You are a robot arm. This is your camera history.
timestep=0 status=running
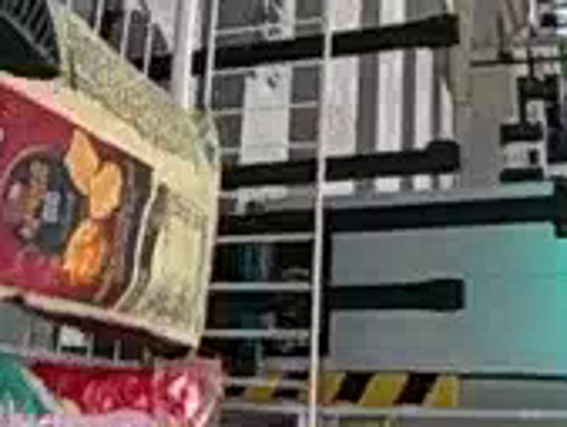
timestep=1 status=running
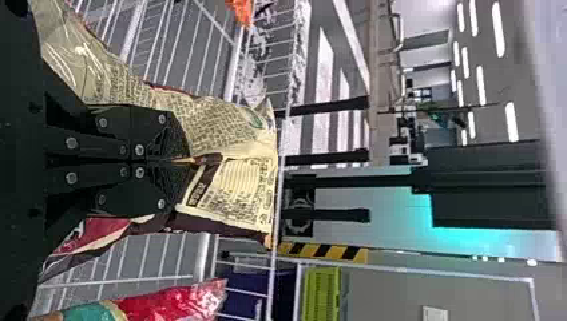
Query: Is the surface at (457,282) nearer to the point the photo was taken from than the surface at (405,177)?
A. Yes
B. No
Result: B.
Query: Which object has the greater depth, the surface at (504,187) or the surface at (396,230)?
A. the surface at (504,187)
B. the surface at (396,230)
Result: B.
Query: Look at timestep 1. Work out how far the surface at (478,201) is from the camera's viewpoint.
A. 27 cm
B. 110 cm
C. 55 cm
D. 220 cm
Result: B.
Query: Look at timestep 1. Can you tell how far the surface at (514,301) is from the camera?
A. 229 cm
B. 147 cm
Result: B.
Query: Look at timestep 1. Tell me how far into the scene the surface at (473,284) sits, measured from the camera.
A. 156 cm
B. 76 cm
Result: A.
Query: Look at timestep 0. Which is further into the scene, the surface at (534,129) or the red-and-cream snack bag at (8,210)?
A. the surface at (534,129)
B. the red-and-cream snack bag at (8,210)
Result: A.
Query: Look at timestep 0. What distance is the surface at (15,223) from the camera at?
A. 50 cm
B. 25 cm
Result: B.
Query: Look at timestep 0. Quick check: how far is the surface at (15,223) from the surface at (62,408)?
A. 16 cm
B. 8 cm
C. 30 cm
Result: B.
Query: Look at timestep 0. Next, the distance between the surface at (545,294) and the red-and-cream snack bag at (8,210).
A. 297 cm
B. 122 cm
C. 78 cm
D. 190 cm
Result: D.
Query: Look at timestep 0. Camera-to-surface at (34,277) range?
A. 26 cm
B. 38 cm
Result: A.
